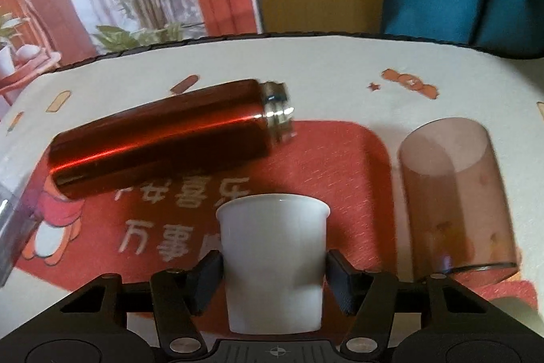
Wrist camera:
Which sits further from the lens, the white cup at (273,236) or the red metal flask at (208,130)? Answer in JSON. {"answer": "red metal flask"}
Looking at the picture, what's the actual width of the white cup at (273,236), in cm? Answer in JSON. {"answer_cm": 4.4}
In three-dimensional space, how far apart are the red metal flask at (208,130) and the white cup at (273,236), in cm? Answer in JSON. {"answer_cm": 10.4}
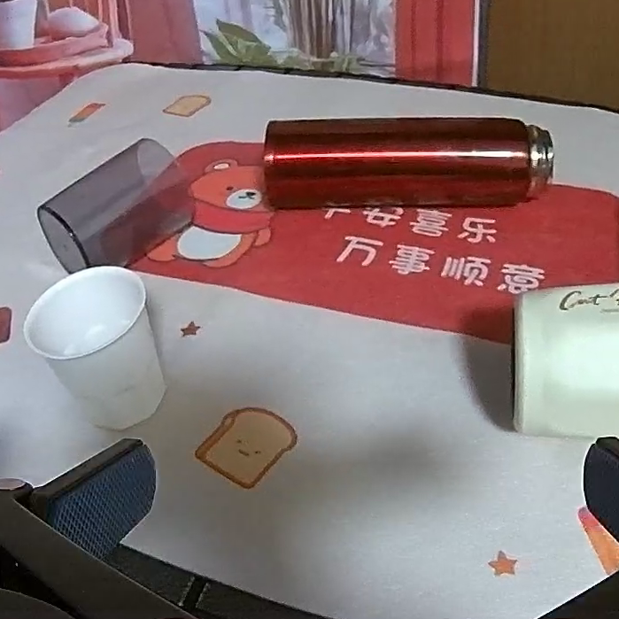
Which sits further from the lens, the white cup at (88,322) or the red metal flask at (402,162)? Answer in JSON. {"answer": "red metal flask"}
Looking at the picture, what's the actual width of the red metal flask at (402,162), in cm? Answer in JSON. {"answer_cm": 6.2}
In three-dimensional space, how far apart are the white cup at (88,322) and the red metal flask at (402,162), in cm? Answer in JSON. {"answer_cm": 23.1}
